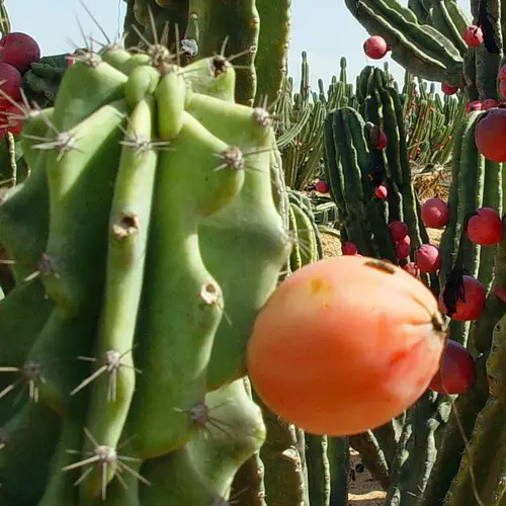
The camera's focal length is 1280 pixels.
1. quick q: point (147, 75) farther from cam than the red fruit at pixel (335, 345)? Return a boolean.
True
2. what's the real distance the red fruit at pixel (335, 345) to point (261, 154)
(in centimetres) No need to be exact.
7
3. How far off is point (81, 410) from whoever took this picture (centimetres)? No need to be exact.
37
4. Measure how far point (81, 410) and point (208, 375) are from each other. (in centimetres) No need to be exact.
4
